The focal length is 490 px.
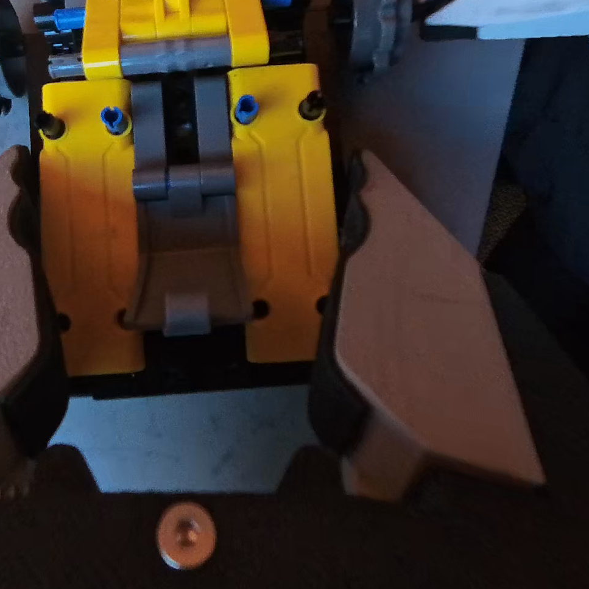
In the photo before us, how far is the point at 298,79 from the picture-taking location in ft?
0.382

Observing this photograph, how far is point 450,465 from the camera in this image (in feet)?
0.233

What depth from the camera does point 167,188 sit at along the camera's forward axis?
0.360ft

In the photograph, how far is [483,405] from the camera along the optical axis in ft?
0.254

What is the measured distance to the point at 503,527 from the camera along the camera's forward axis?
0.219 ft

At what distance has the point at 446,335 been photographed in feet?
0.281

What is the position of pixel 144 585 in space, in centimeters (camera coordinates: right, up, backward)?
(-1.5, -2.6, -5.1)

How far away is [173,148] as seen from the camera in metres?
0.116

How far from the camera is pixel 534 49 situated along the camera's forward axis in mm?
280

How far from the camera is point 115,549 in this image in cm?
5.2

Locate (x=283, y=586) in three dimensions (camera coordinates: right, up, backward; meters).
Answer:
(-0.002, -0.026, -0.054)

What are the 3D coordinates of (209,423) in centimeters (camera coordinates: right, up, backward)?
(-2.9, -3.7, -16.1)
